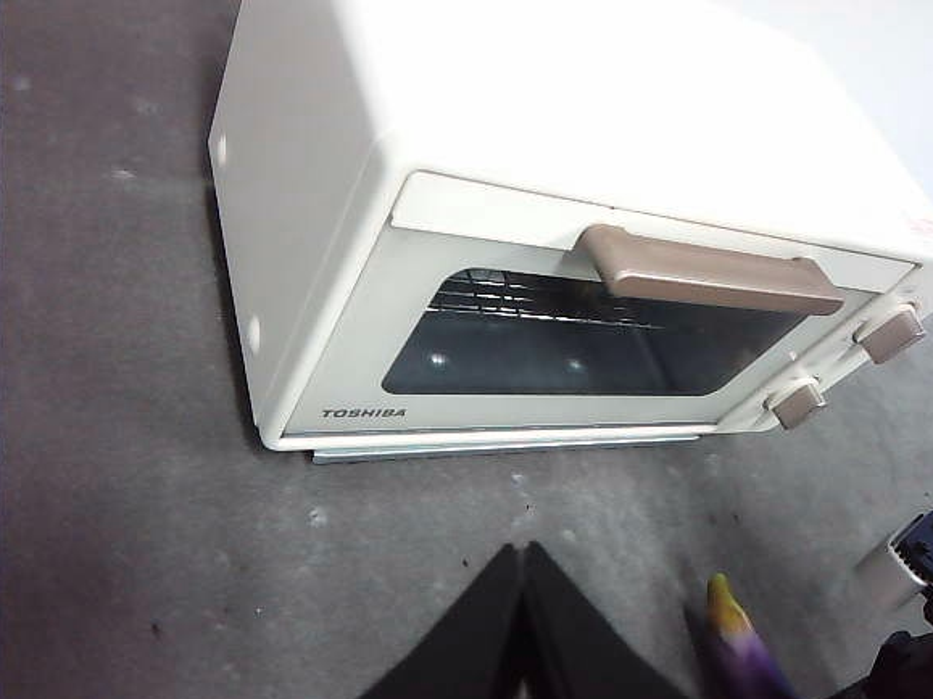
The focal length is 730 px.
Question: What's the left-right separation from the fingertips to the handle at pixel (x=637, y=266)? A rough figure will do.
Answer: My estimate is 4 centimetres right.

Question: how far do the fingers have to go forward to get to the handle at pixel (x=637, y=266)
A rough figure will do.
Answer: 16 centimetres along the approach axis.

